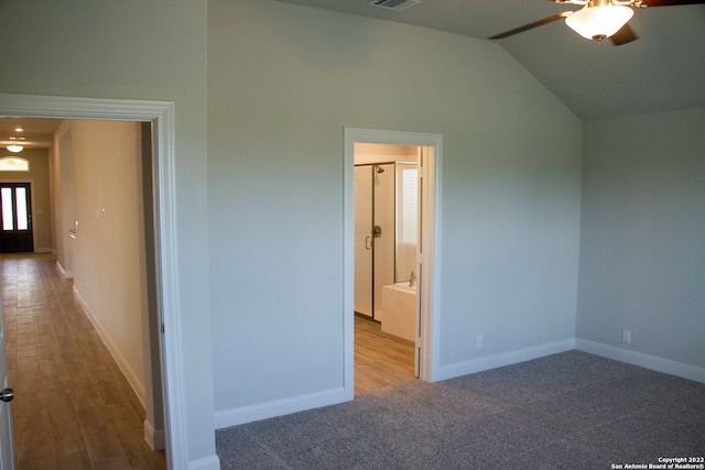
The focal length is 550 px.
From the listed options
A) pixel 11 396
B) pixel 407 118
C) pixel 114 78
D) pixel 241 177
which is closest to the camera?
pixel 11 396

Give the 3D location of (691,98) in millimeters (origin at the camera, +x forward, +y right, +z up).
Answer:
(4559, 2827, 1140)

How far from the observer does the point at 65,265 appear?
34.4 feet

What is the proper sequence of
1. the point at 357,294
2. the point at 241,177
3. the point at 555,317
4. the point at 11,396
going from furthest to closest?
the point at 357,294 > the point at 555,317 > the point at 241,177 > the point at 11,396

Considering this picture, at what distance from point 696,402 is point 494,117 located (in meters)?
2.83

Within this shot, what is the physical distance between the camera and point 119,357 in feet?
16.9

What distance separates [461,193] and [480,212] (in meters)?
0.30

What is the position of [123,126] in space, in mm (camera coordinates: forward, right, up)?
(4055, -1697, 810)

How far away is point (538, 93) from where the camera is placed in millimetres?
5156

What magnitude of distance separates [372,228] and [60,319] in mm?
4177

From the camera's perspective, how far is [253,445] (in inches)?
139

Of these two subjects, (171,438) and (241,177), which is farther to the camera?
(241,177)

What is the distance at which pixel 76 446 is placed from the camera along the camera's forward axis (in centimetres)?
360

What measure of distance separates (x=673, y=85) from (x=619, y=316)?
86.2 inches

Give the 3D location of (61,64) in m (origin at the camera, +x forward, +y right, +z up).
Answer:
(2.56, -1.36, 0.80)

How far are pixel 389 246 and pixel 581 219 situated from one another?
2.26 metres

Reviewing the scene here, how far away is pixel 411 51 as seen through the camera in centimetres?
438

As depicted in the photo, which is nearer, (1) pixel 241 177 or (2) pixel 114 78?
(2) pixel 114 78

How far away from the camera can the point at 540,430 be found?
3748mm

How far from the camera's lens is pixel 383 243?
6898 millimetres

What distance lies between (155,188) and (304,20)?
1771 mm

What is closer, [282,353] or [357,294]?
[282,353]

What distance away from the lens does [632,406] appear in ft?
13.7
